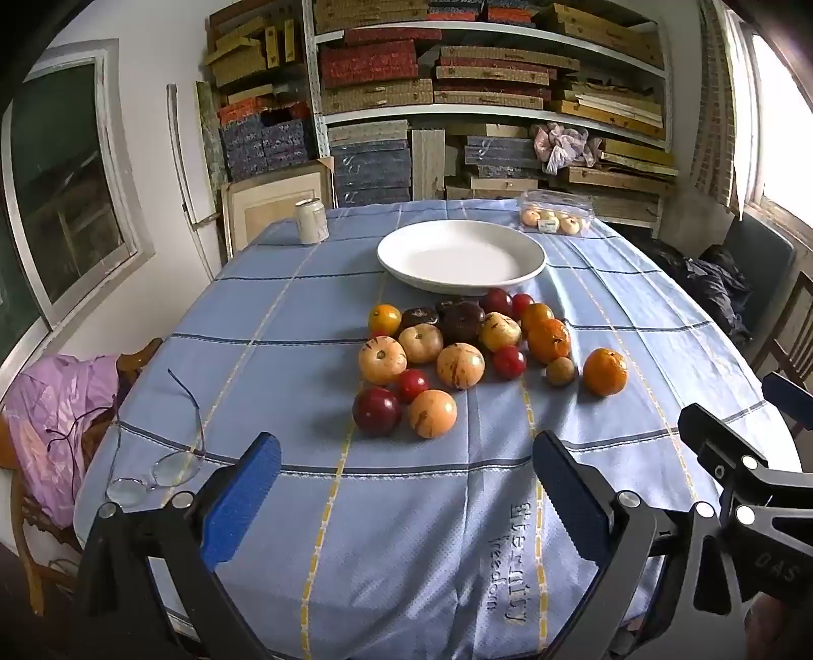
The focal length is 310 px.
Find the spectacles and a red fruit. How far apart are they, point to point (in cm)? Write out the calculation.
Spectacles: pixel (153, 475), depth: about 21.3 cm
Red fruit: pixel (376, 410), depth: about 24.4 cm
Offset across the image: about 24.2 cm
Depth offset = 24.4 - 21.3 = 3.1 cm
Straight-line distance = sqrt(offset across the image^2 + depth offset^2) = sqrt(24.2^2 + 3.1^2) = 24.4 cm
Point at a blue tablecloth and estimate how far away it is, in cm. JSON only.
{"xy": [407, 559], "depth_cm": 17.3}
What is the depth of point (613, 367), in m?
0.25
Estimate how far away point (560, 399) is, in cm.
26.9
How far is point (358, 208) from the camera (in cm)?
79.7
